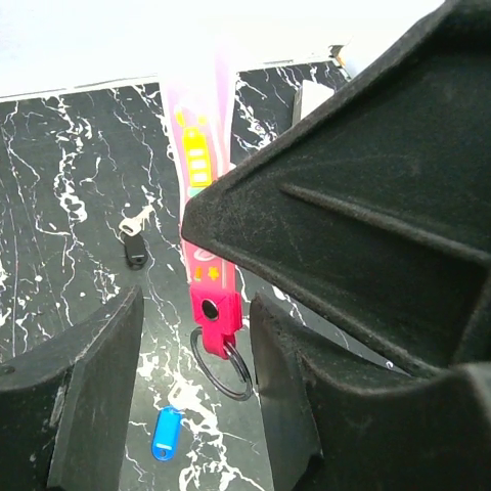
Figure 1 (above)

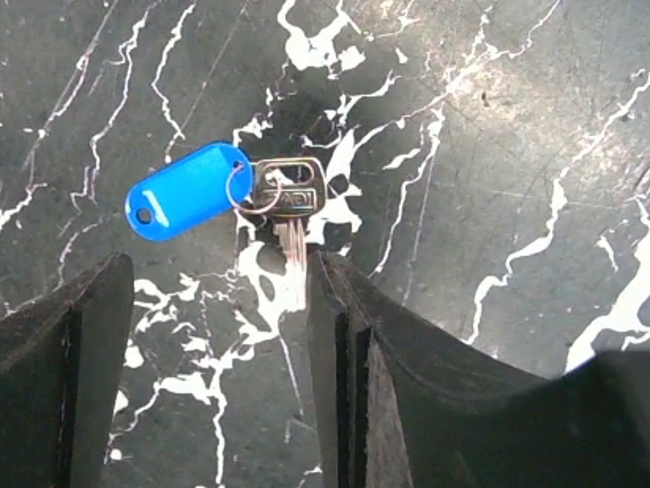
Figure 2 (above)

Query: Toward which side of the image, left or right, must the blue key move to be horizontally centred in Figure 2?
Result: Right
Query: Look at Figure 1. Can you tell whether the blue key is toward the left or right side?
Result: Left
